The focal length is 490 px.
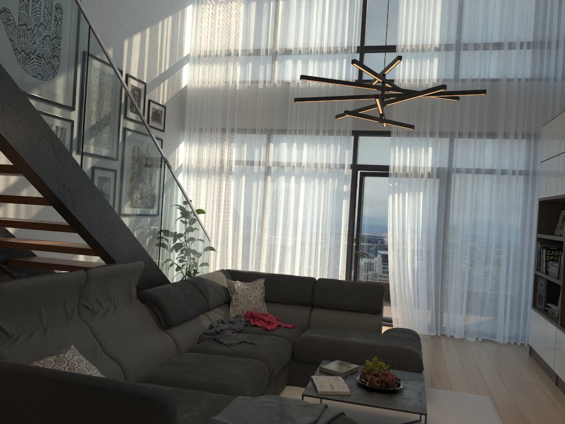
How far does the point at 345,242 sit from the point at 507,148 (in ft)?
7.19

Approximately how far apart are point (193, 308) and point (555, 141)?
3745 mm

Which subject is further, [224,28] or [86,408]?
[224,28]

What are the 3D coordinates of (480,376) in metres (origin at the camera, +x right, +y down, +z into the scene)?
(1.80, 1.50, 4.45)

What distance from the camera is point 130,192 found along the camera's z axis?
11.8 feet

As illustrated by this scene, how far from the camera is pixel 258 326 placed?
13.6 feet

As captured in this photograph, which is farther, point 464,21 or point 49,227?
point 464,21

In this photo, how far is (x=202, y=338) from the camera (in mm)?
3688

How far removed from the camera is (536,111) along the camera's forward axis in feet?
18.8

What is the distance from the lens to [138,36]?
5.64 metres

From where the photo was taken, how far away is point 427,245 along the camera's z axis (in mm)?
5951

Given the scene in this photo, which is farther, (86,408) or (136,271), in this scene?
(136,271)

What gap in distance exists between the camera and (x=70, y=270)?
12.6 ft

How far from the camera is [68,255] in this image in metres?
4.71

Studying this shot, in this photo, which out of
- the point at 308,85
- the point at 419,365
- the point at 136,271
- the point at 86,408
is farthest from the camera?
the point at 308,85

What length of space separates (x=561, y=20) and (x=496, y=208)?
7.37ft

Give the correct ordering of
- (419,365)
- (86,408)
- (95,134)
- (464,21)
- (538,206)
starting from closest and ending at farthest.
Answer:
(86,408) → (95,134) → (419,365) → (538,206) → (464,21)

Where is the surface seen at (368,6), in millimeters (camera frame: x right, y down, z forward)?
(1133, -2691, 6423)

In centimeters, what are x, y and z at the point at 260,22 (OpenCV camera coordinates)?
(-29, -254, 657)

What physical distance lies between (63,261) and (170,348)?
1381 millimetres

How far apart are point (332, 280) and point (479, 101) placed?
299cm

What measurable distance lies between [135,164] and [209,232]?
10.1 ft

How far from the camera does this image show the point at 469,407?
144 inches
